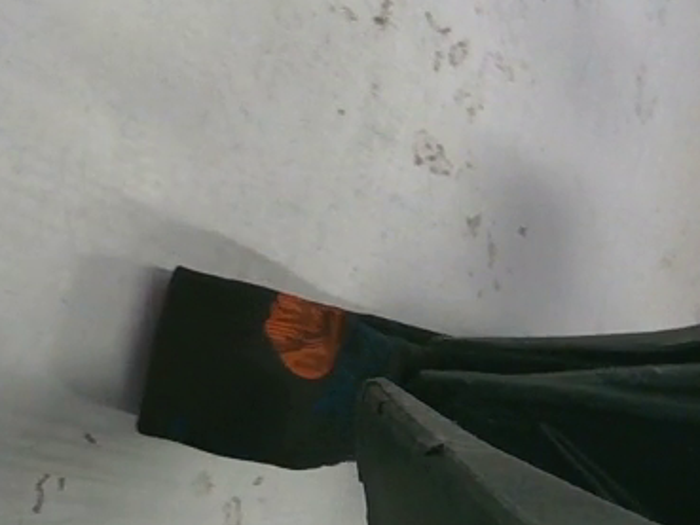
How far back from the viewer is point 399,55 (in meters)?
0.243

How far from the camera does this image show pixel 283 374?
0.182 metres

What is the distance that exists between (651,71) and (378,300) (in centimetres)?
19.1

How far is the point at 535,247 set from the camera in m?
0.322

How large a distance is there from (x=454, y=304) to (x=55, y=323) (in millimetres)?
153

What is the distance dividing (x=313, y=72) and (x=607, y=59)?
16.8cm

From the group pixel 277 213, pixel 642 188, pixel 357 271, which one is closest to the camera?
pixel 277 213

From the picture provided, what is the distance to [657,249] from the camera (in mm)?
413

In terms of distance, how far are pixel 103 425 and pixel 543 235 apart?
198 mm

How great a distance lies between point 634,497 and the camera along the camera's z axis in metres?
0.208

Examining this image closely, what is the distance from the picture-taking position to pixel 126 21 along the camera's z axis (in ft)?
0.557

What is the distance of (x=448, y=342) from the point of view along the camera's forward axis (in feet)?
0.817

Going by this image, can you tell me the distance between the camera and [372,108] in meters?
0.237

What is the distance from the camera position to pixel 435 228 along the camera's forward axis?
10.64 inches

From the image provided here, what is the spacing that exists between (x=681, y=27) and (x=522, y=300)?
0.156m

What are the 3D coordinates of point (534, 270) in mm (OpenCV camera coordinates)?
(66, 3, 325)

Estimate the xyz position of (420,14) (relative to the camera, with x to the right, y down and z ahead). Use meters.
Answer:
(0.019, -0.071, 0.248)

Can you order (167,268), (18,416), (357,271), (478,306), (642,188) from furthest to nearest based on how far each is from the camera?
1. (642,188)
2. (478,306)
3. (357,271)
4. (167,268)
5. (18,416)

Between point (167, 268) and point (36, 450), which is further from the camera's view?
point (167, 268)

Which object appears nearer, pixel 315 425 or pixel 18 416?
pixel 18 416

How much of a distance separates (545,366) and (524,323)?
0.084 meters

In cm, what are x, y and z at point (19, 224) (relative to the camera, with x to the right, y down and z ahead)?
(-6.6, -0.8, 15.6)

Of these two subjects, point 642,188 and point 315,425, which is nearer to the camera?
point 315,425
